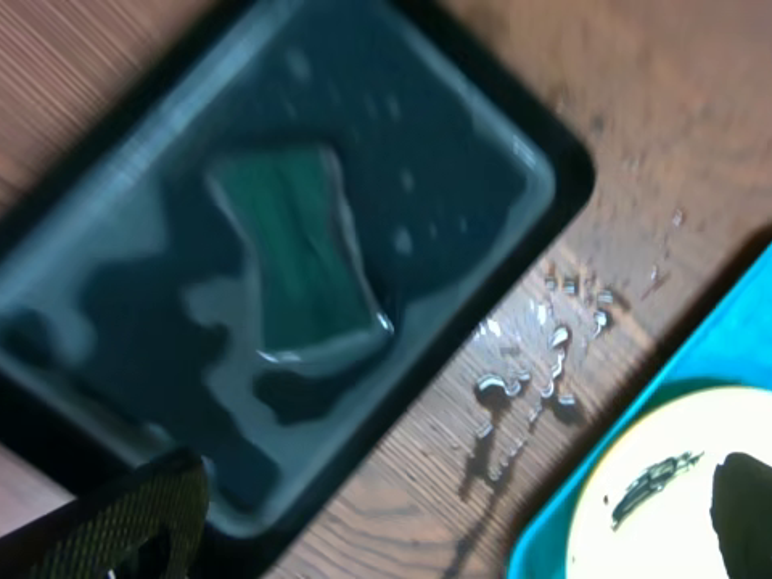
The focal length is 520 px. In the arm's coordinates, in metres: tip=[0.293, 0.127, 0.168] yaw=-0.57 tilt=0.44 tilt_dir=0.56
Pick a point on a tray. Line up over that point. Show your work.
Tray: pixel (106, 369)
Spot straight below the gripper: (390, 334)
Gap right in the picture ≈ -0.133 m
Gap up in the picture ≈ -0.015 m
Picture right, in the arm's axes = (cos(yaw), sin(yaw)) = (cos(-0.57), sin(-0.57)) = (0.842, -0.540)
Picture up, in the arm's axes = (-sin(yaw), cos(yaw)) = (0.540, 0.842)
Move = gap right * picture right + gap up * picture up = -0.133 * (0.842, -0.540) + (-0.015) * (0.540, 0.842) = (-0.120, 0.059) m
Target = tip + move = (0.293, 0.127) + (-0.120, 0.059) = (0.173, 0.186) m
Length of the move = sqrt((-0.120)^2 + 0.059^2) = 0.134 m
Lined up before moving (within 0.02 m)? 0.134 >= 0.02, so no
